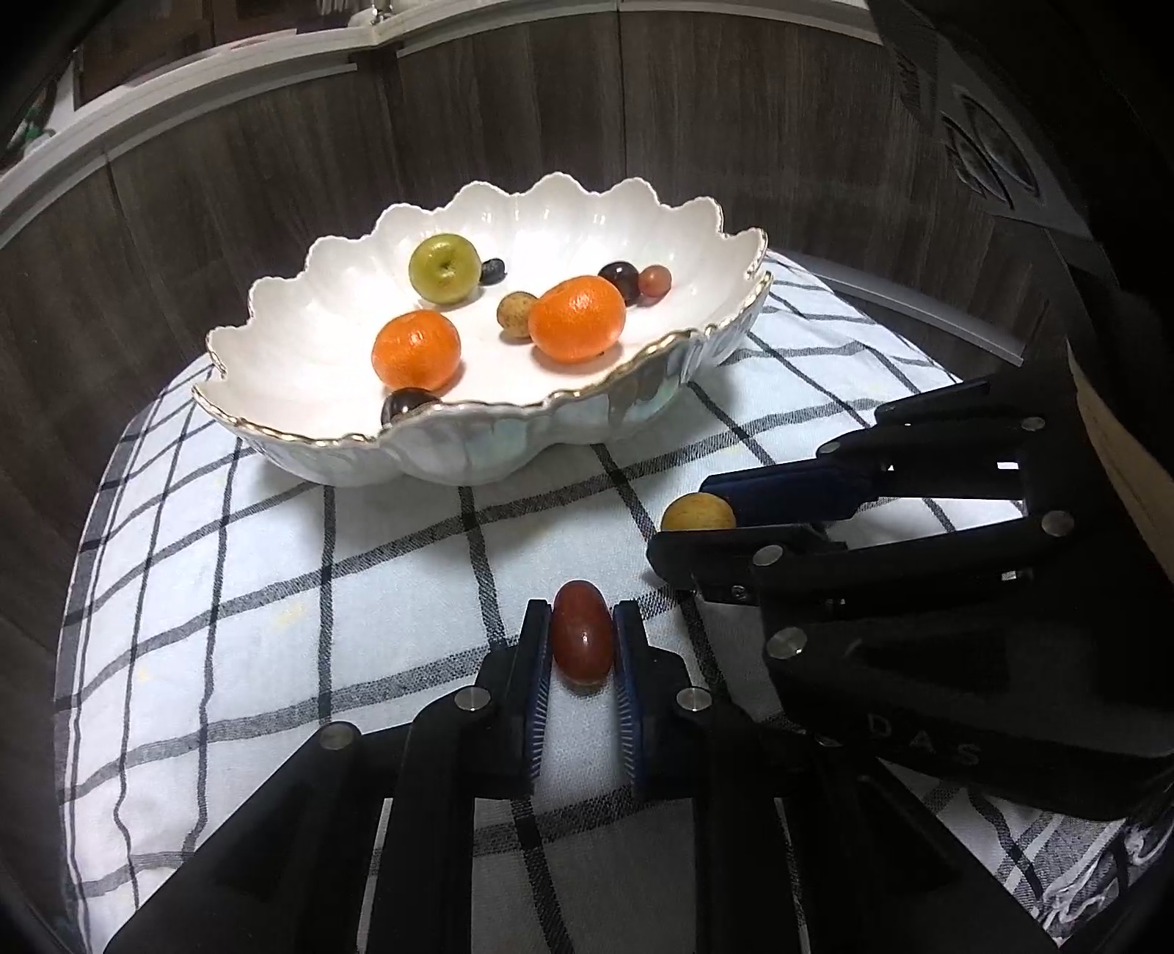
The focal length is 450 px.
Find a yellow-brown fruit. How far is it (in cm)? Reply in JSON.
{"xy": [696, 512], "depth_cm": 13.2}
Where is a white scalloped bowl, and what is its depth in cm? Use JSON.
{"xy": [469, 448], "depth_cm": 11.7}
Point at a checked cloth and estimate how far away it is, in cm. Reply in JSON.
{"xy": [293, 585], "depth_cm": 15.0}
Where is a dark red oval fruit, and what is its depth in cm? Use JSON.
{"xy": [582, 643], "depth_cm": 11.1}
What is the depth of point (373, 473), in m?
0.131
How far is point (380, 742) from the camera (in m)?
0.068
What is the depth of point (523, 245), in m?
0.289
